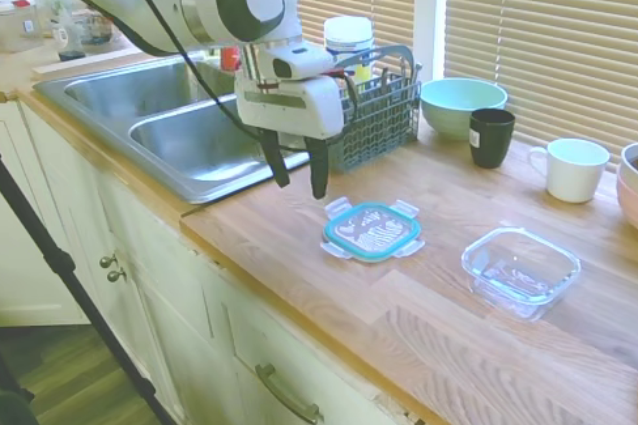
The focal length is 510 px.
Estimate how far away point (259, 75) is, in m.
0.66
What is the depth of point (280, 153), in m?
0.78
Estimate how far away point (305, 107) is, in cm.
65.8
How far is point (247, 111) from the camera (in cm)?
75.9
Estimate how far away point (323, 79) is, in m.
0.65
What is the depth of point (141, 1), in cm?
56.6
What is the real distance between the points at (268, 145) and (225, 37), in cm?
23.2
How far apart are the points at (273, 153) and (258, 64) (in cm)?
15.6
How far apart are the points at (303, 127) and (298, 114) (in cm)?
1.8
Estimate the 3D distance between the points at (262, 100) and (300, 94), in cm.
9.1
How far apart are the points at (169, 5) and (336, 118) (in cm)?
22.7
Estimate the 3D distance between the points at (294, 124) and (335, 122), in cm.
6.4
